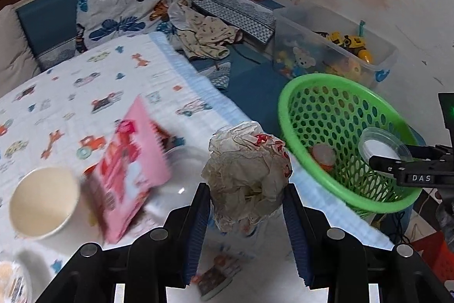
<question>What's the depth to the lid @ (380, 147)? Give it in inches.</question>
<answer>12.5 inches.</answer>
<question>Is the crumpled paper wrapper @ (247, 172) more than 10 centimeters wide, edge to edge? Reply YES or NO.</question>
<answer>NO.</answer>
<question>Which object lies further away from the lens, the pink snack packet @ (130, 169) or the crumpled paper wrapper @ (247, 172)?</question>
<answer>The pink snack packet.</answer>
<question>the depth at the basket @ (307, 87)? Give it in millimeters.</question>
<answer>398 millimeters.</answer>
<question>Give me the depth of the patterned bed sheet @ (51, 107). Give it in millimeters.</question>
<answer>295 millimeters.</answer>
